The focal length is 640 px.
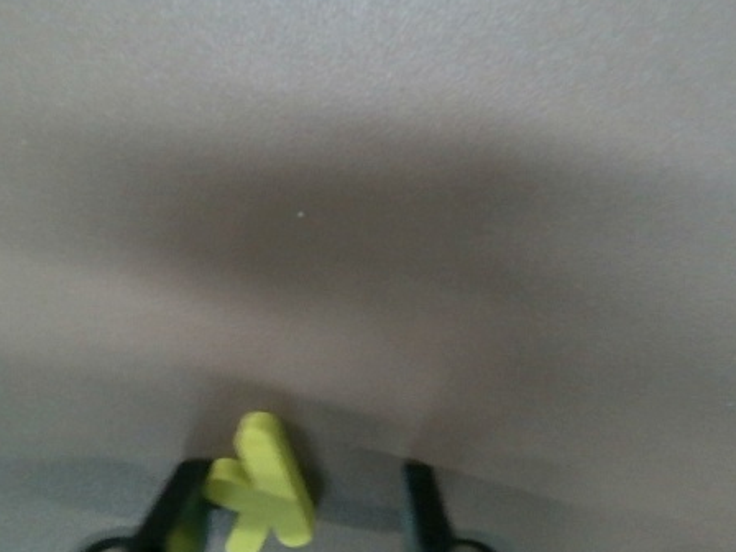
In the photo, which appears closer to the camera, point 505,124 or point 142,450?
point 505,124

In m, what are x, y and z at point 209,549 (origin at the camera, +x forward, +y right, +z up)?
(0.162, -0.040, -0.070)

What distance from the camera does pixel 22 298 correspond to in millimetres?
140

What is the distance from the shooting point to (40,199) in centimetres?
13.3

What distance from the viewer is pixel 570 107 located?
0.423ft

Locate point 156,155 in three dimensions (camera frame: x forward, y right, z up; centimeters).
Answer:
(13.1, -4.4, 2.5)

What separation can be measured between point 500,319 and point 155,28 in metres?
0.095

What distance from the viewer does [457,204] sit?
135 millimetres

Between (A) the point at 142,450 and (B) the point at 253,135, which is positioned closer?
(B) the point at 253,135

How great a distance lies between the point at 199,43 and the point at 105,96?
0.88 inches

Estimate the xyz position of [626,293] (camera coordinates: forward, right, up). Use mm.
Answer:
(142, 57, -4)

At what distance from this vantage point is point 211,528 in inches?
6.28

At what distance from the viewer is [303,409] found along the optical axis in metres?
0.150

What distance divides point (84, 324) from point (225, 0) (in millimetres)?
77

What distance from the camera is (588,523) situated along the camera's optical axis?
161 millimetres

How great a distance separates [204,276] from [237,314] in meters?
0.011

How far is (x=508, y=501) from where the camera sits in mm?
159

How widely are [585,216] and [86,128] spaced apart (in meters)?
0.106

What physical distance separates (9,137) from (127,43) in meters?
0.033

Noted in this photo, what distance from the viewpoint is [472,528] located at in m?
0.161
